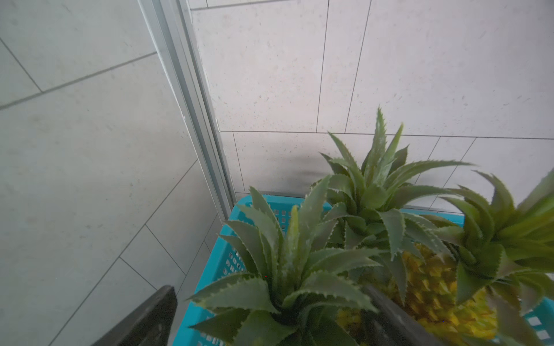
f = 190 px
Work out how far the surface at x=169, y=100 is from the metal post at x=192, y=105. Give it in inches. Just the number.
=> 1.0
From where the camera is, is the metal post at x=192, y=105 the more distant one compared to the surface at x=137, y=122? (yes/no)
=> yes
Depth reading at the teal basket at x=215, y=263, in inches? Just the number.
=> 9.5
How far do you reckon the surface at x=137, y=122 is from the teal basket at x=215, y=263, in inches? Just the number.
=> 6.8
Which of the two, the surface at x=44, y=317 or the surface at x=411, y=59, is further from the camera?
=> surface at x=411, y=59
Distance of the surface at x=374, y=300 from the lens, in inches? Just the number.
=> 3.1
